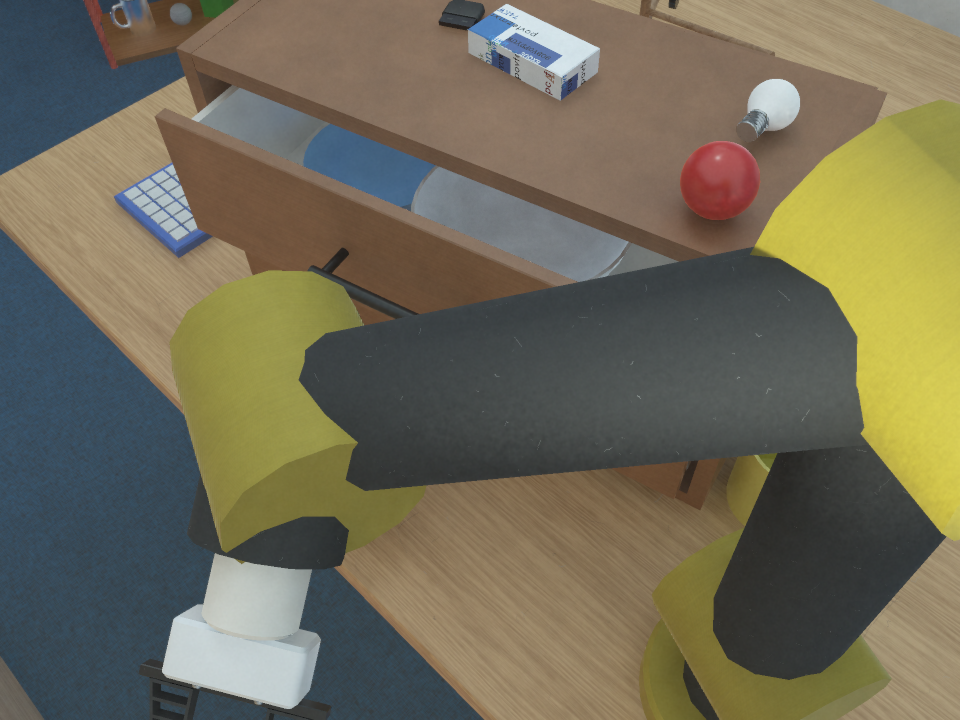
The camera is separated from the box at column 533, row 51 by 673mm.
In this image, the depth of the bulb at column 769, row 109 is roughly 619mm.
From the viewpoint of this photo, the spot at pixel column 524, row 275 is 595mm away.
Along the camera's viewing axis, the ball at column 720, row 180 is 556mm out.
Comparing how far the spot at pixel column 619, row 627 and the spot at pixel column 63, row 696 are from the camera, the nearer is the spot at pixel column 619, row 627.
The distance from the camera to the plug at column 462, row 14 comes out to 731mm.
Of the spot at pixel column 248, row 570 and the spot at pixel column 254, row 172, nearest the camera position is the spot at pixel column 248, row 570.
